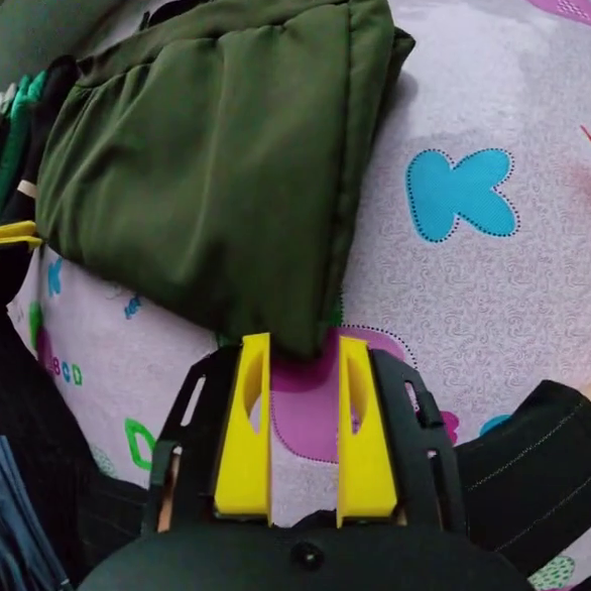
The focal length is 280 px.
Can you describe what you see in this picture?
A gripper with yellow fingers is reaching toward a folded dark green garment on a pale fabric printed with colourful letters and shapes, with other dark clothes lying around it.

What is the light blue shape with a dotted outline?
It is a letter K printed on the patterned fabric.

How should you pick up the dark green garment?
Pinch a fold of the fabric gently but firmly, then lift it slowly so it doesn't slip or snag.

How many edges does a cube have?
Twelve edges

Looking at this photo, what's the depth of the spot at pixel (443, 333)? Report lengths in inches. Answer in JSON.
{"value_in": 6.4}

